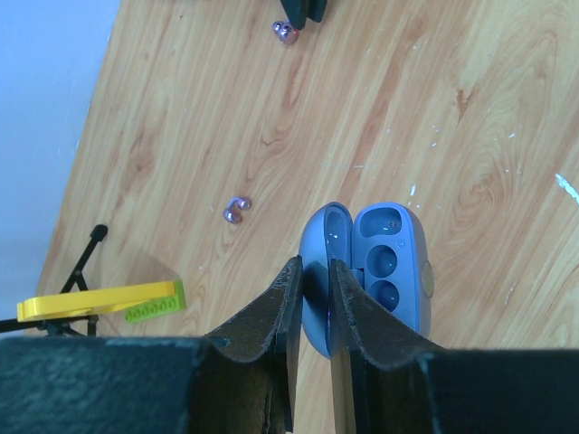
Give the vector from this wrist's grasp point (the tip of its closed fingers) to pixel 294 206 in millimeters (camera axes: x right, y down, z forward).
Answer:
(-5, -28, 215)

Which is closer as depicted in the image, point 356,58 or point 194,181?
point 356,58

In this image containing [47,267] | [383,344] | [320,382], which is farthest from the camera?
[47,267]

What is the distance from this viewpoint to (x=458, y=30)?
0.288m

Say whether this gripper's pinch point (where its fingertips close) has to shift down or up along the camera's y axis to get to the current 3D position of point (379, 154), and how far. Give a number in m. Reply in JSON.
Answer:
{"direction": "up", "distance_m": 0.071}

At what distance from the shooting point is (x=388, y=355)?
0.065 meters

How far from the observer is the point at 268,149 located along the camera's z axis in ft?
1.269

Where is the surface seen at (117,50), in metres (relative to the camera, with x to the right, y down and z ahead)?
(-0.234, -0.228, 0.552)

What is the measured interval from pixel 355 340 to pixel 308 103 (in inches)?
12.46

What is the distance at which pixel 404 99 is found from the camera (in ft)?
1.013

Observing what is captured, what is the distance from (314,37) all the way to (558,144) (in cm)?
22.9

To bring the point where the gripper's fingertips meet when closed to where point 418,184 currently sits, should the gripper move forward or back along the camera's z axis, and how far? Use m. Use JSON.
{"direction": "forward", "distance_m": 0.149}

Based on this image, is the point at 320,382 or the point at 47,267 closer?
the point at 320,382

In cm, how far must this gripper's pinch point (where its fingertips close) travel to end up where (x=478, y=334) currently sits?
18.1

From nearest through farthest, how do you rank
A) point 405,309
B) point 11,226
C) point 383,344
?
point 383,344, point 405,309, point 11,226

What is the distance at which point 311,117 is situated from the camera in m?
0.360

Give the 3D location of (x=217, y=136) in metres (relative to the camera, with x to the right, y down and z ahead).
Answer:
(-0.076, -0.086, 0.428)

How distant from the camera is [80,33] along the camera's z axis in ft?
1.778

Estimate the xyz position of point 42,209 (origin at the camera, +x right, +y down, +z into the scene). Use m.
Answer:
(-0.358, -0.011, 0.596)

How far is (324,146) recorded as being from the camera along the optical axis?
0.350 metres

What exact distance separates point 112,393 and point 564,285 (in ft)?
0.923

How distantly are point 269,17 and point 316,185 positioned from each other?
186 mm

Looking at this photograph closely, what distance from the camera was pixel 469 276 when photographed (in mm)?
271

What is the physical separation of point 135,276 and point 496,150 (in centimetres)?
42.2

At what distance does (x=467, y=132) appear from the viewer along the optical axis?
279 mm

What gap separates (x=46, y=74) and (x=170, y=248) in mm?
294

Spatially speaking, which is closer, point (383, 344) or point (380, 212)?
point (383, 344)
